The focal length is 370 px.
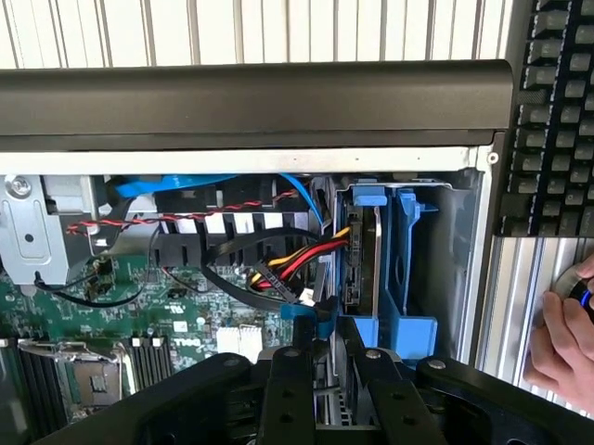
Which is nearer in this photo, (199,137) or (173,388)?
(173,388)

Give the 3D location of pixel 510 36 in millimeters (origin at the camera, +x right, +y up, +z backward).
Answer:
(182, 162, -308)

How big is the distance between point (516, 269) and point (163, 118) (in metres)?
0.356

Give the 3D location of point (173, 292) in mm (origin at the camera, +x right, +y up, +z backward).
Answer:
(-120, -64, -355)

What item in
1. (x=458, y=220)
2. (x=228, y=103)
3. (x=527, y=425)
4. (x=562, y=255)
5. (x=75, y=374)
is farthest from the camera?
(x=75, y=374)

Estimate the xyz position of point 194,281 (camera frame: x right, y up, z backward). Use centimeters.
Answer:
(-9.9, -5.3, -35.4)

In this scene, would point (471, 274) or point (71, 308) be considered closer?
point (471, 274)

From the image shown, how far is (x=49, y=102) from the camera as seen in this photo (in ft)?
0.546

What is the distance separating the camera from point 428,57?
1.041ft

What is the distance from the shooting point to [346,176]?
197 millimetres

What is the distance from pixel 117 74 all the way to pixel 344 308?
0.545 ft

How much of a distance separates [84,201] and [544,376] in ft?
1.458

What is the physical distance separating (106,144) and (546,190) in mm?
331

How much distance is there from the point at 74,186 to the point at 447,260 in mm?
250

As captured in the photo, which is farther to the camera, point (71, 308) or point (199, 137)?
point (71, 308)

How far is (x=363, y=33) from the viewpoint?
0.315 m

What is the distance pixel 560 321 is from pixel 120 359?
44.0 cm

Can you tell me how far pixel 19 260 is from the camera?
0.264 metres

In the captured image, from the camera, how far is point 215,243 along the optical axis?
0.263m

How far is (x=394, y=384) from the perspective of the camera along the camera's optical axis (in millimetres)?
88

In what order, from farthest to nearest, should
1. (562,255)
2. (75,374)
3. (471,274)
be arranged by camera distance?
(75,374) → (562,255) → (471,274)

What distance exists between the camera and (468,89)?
0.521 feet

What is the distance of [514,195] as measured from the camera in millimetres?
318
